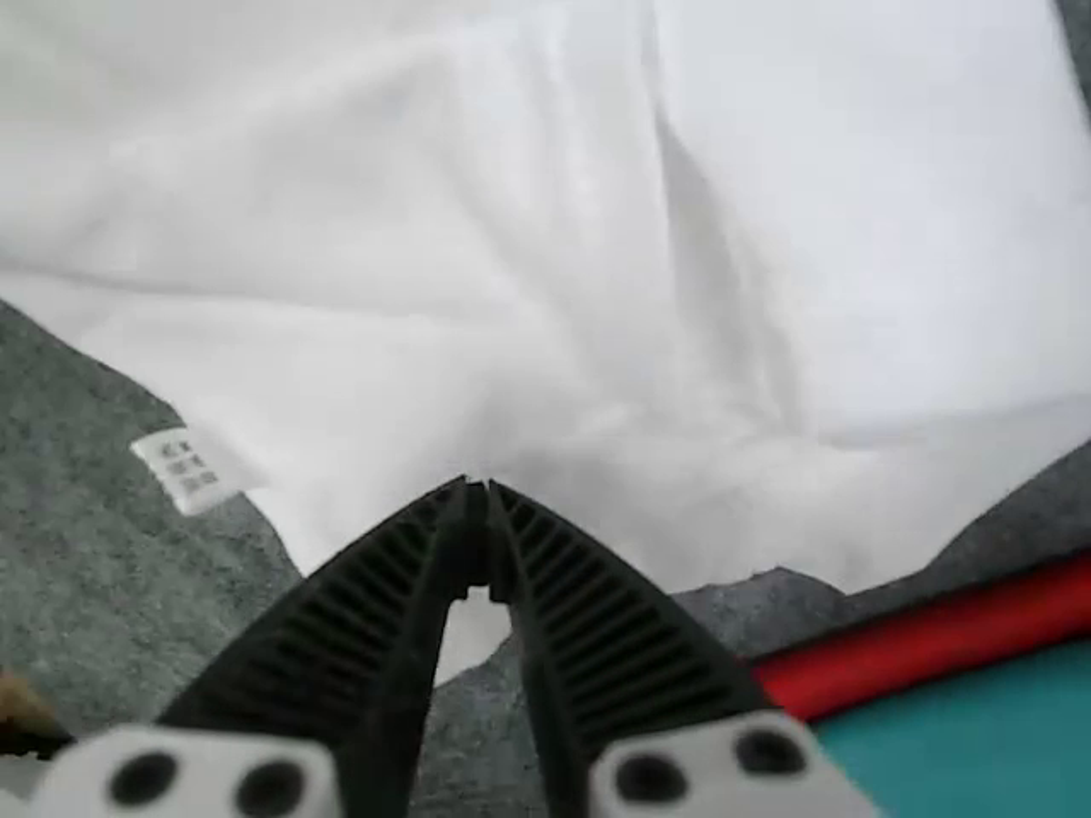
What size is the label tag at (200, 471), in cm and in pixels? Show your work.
Physical size ≈ 2.0 cm
Edges: (168, 430), (223, 499)
Apparent size = √((223 - 168)² + (499 - 430)²) = 88 px
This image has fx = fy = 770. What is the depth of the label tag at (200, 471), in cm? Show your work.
Depth = focal length · physical size / apparent size = 770 · 2.0 / 88 = 17.5 cm
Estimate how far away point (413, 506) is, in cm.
12.2
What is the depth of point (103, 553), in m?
0.199
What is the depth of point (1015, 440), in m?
0.149
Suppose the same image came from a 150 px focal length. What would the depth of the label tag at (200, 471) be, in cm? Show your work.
Depth = focal length · physical size / apparent size = 150 · 2.0 / 88 = 3.4 cm
